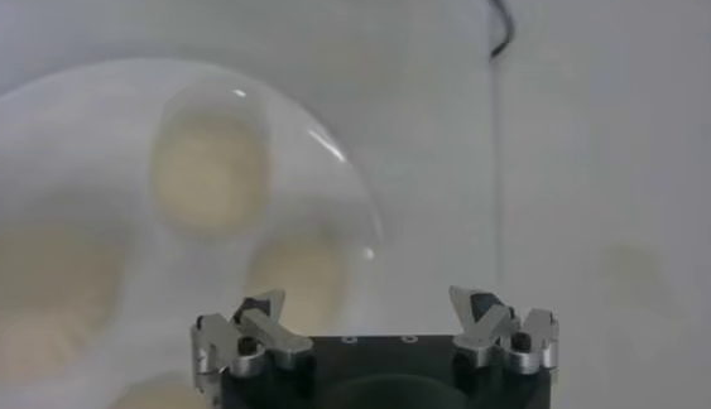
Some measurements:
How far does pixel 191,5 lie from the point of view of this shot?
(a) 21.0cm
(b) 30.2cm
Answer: b
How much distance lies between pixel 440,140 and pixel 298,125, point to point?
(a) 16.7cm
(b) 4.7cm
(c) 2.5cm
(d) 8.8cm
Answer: a
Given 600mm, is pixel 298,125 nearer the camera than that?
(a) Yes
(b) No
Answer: a
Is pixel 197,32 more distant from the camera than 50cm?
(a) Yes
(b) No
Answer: b
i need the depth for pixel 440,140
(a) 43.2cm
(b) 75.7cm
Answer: a
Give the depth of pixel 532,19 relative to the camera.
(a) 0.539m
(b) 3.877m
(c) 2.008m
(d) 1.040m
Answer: a
